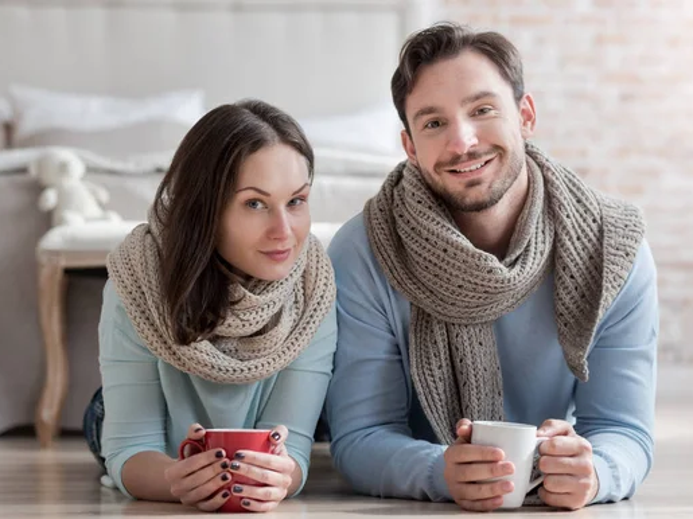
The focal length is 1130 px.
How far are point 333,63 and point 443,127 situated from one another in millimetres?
2852

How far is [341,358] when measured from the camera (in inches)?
75.1

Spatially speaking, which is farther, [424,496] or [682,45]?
[682,45]

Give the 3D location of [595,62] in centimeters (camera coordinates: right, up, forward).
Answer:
(101, 80, 460)

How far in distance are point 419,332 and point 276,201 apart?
361mm

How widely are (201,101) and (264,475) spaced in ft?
10.0

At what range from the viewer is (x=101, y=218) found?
9.57 ft

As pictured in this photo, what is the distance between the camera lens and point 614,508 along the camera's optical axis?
5.78 feet

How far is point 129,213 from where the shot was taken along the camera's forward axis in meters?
3.06

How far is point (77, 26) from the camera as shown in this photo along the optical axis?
458cm

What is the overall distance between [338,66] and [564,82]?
0.92m

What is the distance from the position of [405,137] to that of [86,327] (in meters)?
1.30

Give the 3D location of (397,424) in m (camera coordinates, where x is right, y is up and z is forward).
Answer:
(0.09, -0.28, 1.90)

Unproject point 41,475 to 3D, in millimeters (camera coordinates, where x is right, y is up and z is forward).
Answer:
(-600, -424, 2221)

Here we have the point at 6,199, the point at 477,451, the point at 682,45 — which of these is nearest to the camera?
the point at 477,451

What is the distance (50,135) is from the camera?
398 cm

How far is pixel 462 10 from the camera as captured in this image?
15.2 feet

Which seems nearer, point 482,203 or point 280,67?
point 482,203

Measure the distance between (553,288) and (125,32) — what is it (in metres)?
3.11

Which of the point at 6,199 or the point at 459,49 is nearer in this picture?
the point at 459,49

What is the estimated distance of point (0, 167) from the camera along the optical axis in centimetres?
302

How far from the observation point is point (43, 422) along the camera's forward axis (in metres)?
2.76

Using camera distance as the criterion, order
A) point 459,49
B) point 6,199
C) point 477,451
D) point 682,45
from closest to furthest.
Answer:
point 477,451 → point 459,49 → point 6,199 → point 682,45
